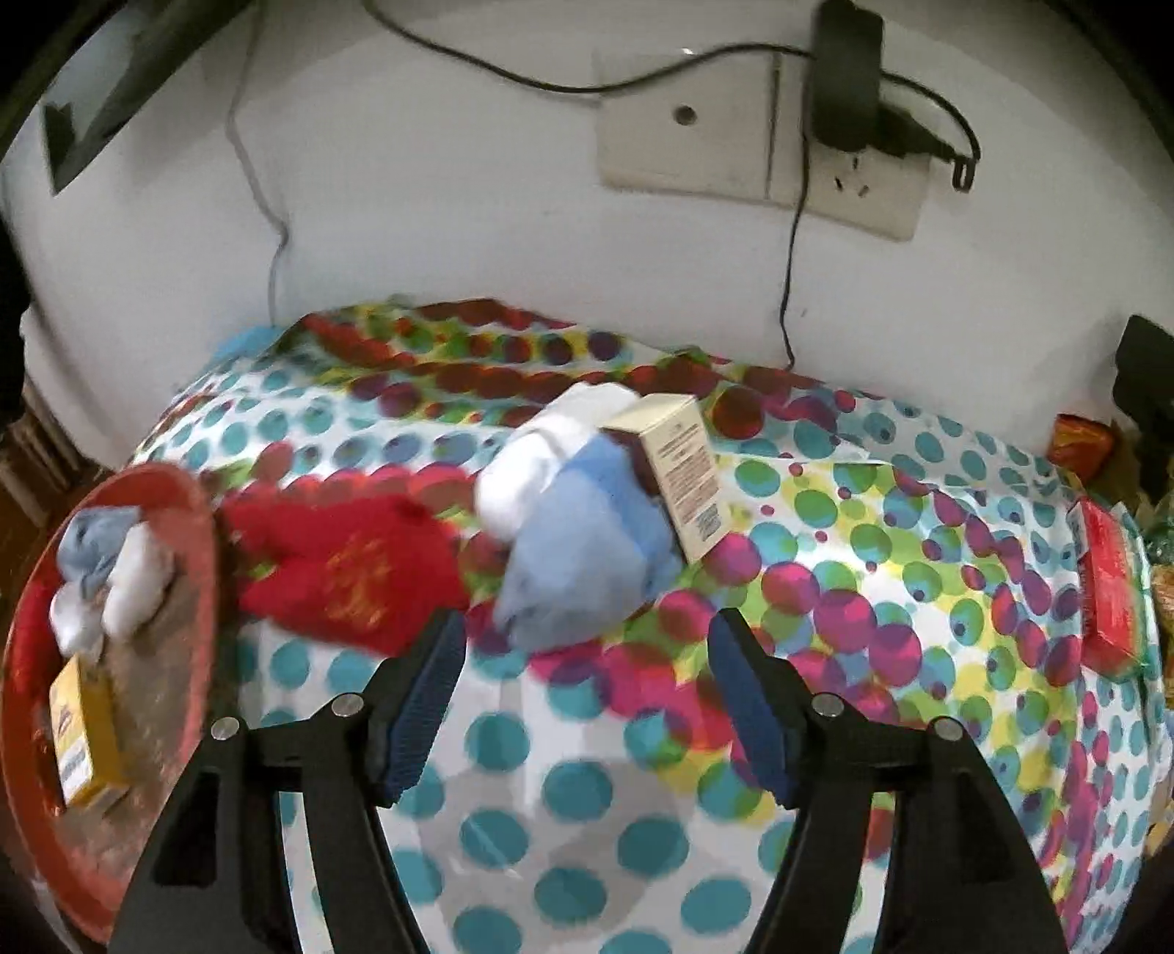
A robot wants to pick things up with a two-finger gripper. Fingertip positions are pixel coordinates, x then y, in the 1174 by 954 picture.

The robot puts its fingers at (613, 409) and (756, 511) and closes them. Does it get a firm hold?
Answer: Yes

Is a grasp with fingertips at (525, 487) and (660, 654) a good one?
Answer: Yes

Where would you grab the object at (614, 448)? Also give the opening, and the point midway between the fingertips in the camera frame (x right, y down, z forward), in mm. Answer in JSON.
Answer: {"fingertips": [[528, 489], [683, 627]], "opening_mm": 83, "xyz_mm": [4, 19, 164]}

